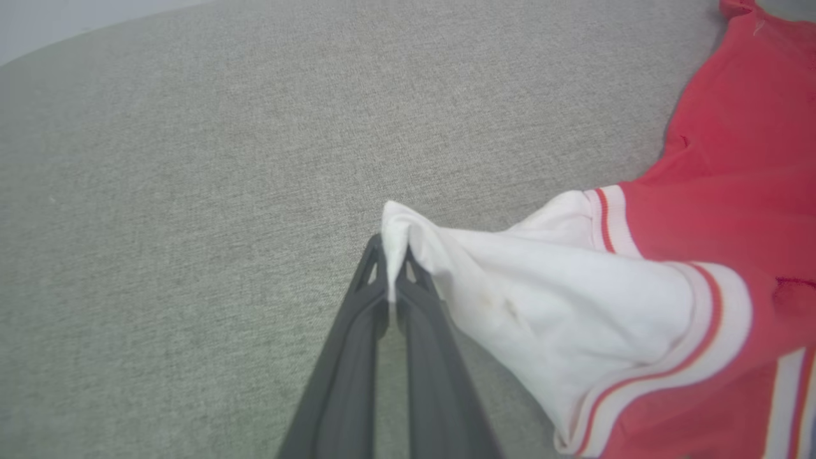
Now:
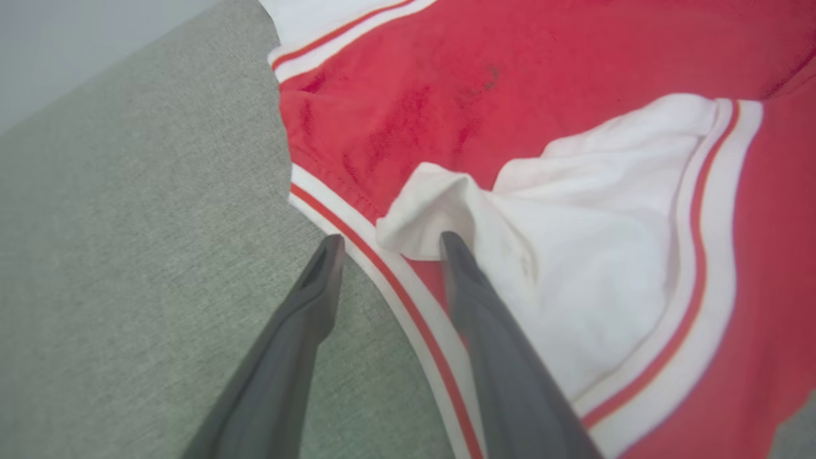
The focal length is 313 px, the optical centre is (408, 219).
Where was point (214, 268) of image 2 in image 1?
[259, 96]
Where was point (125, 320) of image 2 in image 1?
[191, 109]
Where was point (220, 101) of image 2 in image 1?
[299, 21]
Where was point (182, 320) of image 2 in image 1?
[228, 116]
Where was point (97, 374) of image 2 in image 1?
[160, 132]
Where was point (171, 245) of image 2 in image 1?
[237, 81]
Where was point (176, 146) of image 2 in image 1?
[261, 36]
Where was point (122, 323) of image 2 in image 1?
[189, 110]
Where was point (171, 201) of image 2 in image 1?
[246, 61]
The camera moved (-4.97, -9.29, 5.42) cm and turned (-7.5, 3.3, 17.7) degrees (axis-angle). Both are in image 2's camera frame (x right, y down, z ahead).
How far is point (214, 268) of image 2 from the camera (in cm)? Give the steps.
Same point in image 1: (259, 96)
Lens distortion: small
With the camera's turn undone = (259, 96) rotated by (7.5, -3.3, -17.7) degrees = (188, 102)
Parallax in y = 102 − 268 = -166 px
Pixels from centre = 102 − 219 = -117 px
Depth = (focal length × move down − pixels from centre × move ahead) ÷ parallax = (313 × (-9.29) − (-117) × 5.42) ÷ (-166) = (-2907.77 − (-634.14)) ÷ (-166) = -2273.63 ÷ (-166) = 13.7 cm
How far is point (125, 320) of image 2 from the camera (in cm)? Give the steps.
Same point in image 1: (191, 109)
Lens distortion: too large to triangulate
Depth by eye ≈ 13.1 cm
